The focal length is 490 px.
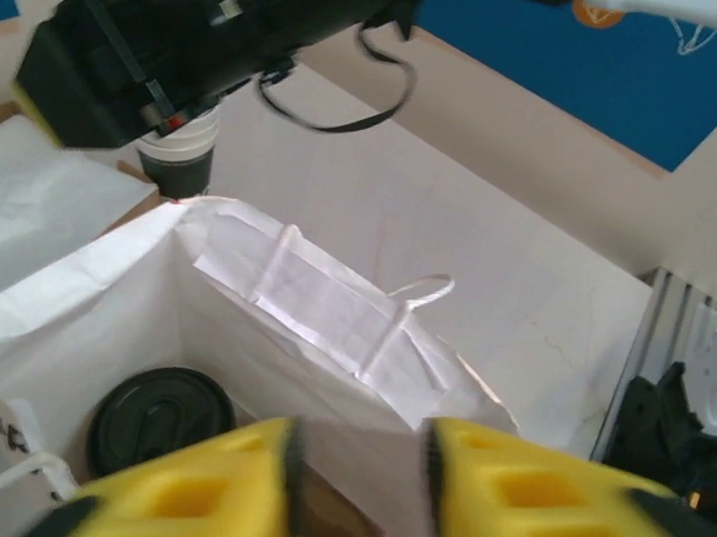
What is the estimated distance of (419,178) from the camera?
69.7 cm

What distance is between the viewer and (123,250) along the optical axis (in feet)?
0.764

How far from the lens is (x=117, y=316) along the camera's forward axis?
27.1 cm

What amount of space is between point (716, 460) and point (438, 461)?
43.2cm

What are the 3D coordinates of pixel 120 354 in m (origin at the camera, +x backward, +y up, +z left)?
(-0.301, -0.053, 0.146)

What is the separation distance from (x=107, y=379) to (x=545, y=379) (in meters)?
0.436

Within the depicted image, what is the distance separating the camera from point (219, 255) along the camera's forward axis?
0.268m

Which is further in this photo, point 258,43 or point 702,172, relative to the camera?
point 702,172

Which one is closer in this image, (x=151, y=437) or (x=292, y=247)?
(x=292, y=247)

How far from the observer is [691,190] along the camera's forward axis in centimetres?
62.1

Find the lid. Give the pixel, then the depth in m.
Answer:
(159,416), 0.306 m

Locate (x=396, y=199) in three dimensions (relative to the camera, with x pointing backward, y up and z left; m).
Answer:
(-0.661, 0.092, -0.051)

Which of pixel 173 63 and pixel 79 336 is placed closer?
pixel 173 63

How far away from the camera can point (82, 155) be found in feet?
1.738

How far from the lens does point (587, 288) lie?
0.640 meters

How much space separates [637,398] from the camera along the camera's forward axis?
529mm

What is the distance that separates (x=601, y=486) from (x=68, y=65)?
0.250 metres

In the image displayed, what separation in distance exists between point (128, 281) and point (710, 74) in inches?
24.66
